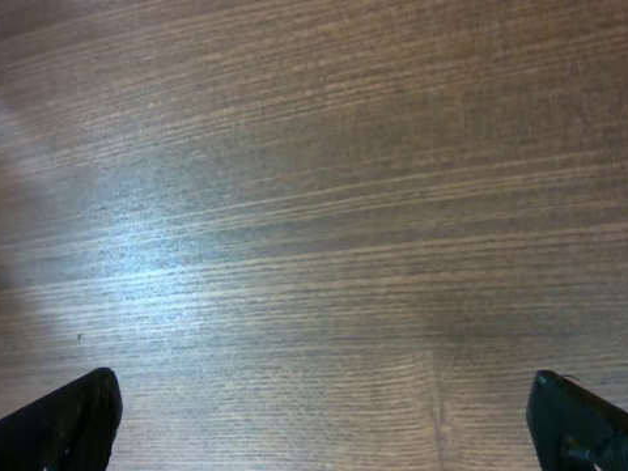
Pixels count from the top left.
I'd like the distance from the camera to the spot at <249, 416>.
I'd estimate 18.9 centimetres.
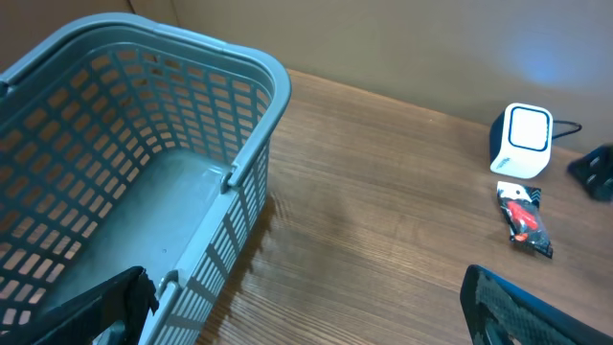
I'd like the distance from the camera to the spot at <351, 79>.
I'd estimate 74.4 centimetres.
